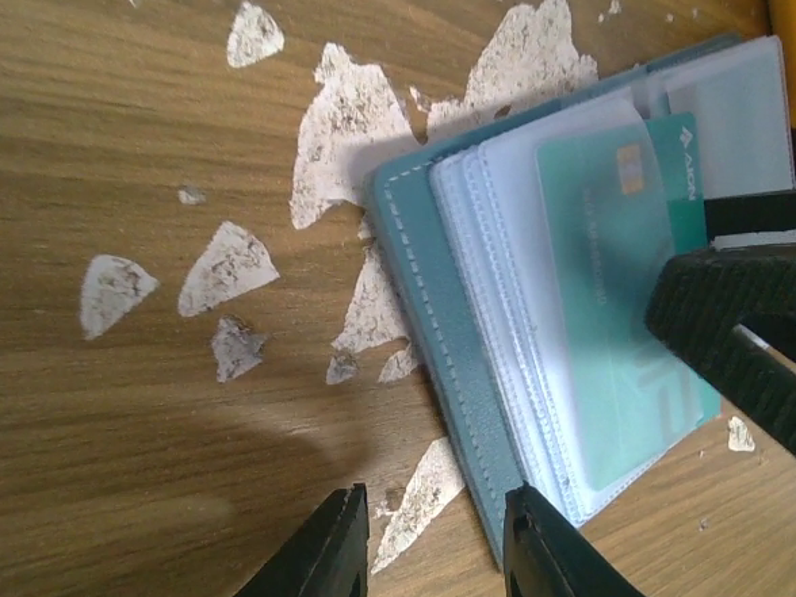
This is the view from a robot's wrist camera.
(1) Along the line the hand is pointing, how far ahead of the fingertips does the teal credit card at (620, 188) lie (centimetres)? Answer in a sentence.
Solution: The forward offset of the teal credit card at (620, 188) from the gripper's fingertips along the gripper's pointing direction is 5.4 centimetres.
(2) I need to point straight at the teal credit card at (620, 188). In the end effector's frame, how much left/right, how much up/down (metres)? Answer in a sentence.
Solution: In the gripper's frame, pointing the fingers straight at the teal credit card at (620, 188) calls for a shift of 0.043 metres to the right and 0.049 metres up.
